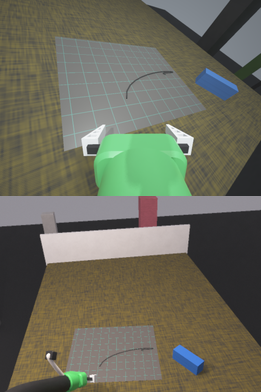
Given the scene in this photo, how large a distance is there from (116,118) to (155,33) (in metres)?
0.624

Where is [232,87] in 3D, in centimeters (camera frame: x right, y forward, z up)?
(36.9, 41.0, 3.8)

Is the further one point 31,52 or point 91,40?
point 91,40

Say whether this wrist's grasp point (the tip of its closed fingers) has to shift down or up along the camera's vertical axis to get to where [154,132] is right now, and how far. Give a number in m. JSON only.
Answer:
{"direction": "down", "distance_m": 0.030}

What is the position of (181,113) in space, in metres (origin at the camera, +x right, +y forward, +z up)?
(0.145, 0.321, -0.043)

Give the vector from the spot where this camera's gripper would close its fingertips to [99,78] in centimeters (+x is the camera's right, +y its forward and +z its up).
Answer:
(-9.1, 12.2, 10.0)

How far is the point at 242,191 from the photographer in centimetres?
97.8

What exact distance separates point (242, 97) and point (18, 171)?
75.8cm

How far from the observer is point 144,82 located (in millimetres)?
351

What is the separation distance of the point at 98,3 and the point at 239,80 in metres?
0.926

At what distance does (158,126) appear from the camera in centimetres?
26.9

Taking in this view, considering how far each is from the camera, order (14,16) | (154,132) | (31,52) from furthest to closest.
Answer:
(14,16), (31,52), (154,132)

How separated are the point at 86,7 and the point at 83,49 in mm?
376

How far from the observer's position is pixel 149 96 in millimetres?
323

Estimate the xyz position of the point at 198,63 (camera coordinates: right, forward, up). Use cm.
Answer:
(35.3, 59.1, 17.7)

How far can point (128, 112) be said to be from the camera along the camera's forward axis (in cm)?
26.5

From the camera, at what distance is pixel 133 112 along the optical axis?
0.271 metres

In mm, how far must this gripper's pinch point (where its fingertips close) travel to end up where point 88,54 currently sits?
286

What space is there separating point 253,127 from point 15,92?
0.674 metres

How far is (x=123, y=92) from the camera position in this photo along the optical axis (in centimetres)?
29.8

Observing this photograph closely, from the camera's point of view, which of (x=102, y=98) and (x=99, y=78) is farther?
(x=99, y=78)

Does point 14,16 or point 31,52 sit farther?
point 14,16

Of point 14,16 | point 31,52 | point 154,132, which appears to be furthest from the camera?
point 14,16

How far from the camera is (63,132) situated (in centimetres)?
19.7

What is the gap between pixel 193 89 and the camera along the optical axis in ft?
1.371

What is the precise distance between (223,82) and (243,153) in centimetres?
23.2
